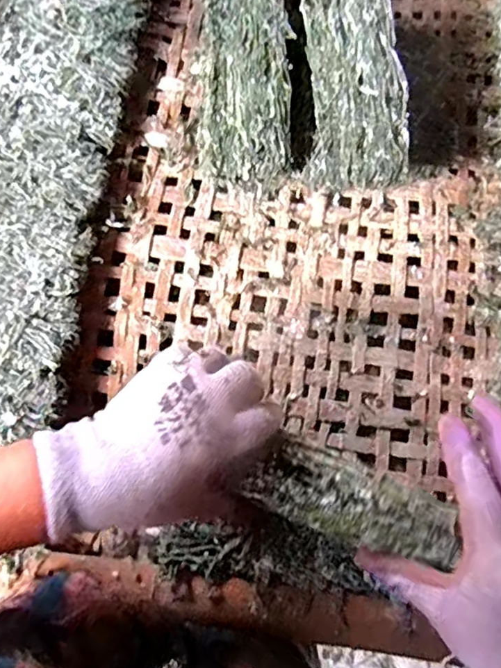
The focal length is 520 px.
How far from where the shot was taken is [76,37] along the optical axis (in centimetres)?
48.6

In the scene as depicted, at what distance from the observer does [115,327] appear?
16.78 inches

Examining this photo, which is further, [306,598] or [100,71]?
[100,71]

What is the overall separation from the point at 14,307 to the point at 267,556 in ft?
0.900

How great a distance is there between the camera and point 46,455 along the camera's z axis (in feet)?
0.915

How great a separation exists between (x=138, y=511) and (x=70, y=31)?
0.455m

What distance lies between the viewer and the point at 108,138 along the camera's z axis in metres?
0.454

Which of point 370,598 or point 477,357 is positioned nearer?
point 370,598

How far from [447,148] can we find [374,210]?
0.078 m

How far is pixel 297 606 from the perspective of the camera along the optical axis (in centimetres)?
38.4

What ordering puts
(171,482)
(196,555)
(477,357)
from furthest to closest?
(477,357), (196,555), (171,482)

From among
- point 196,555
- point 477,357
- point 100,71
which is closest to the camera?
point 196,555

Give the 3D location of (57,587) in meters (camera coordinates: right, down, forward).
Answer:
(-0.135, 0.177, 0.367)

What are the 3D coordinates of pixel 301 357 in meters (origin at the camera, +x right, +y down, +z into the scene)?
(0.043, 0.020, 0.432)

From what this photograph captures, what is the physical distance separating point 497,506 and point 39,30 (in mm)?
558

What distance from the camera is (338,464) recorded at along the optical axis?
32.7 centimetres

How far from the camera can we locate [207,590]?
38.2cm

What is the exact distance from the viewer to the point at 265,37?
0.402 metres

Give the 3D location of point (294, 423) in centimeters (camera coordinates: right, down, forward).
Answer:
(3.6, 7.3, 42.3)

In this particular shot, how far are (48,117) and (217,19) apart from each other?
0.174 meters

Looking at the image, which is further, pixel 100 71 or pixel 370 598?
pixel 100 71

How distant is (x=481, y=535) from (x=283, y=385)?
0.189 metres

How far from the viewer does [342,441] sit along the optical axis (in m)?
0.416
